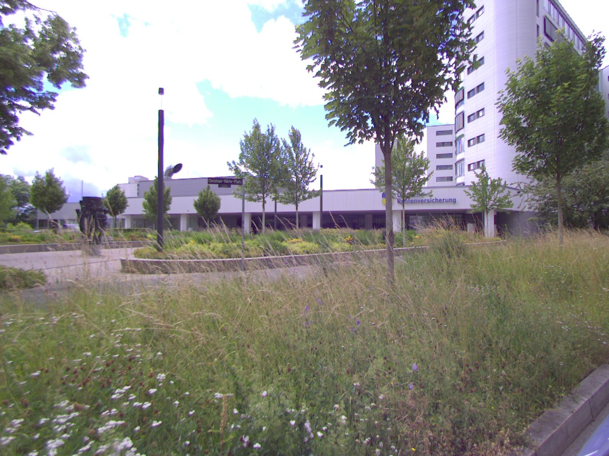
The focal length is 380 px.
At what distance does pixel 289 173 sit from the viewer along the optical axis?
65.6ft

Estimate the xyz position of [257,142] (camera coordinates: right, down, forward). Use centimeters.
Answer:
(-241, -421, 1952)

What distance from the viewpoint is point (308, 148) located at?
2281cm

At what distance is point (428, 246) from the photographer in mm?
8829

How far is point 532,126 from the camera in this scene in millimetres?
11360

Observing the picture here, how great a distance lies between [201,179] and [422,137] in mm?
59793

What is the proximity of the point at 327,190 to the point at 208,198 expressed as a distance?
1367 cm

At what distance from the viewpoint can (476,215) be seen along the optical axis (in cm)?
4131

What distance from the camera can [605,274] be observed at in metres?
7.00

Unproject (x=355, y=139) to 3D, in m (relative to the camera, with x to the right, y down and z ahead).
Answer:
(0.86, -1.42, 6.30)

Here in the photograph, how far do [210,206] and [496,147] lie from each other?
35.0 m

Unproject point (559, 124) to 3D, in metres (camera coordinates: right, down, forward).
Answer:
(7.12, -2.78, 10.25)

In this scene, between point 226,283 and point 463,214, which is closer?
point 226,283

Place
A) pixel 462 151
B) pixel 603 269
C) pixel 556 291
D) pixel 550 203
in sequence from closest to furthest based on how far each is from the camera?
pixel 556 291
pixel 603 269
pixel 550 203
pixel 462 151

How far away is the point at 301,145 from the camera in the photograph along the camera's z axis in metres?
23.6

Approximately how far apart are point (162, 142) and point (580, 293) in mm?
12956

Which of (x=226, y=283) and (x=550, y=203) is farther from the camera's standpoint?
(x=550, y=203)

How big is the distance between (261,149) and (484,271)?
1453 centimetres

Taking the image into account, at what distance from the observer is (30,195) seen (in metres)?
31.3

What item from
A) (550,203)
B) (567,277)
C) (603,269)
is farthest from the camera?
(550,203)

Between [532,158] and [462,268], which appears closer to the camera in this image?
[462,268]

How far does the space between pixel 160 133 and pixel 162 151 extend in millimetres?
618

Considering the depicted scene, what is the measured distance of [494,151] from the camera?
46.2 m
